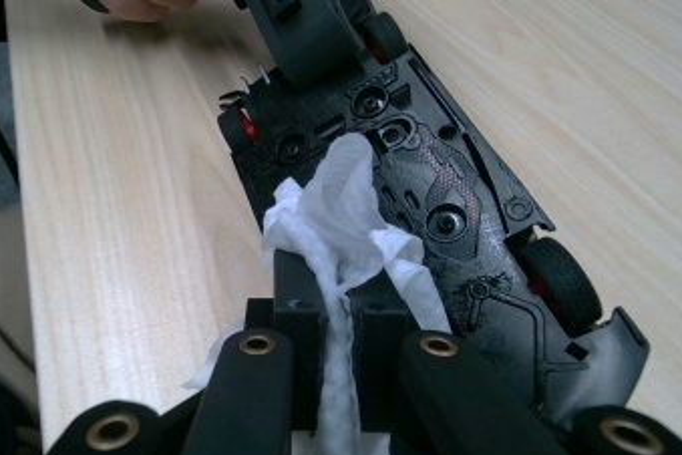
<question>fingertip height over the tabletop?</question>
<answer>34 mm.</answer>
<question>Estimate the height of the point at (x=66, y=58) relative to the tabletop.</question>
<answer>0 mm.</answer>
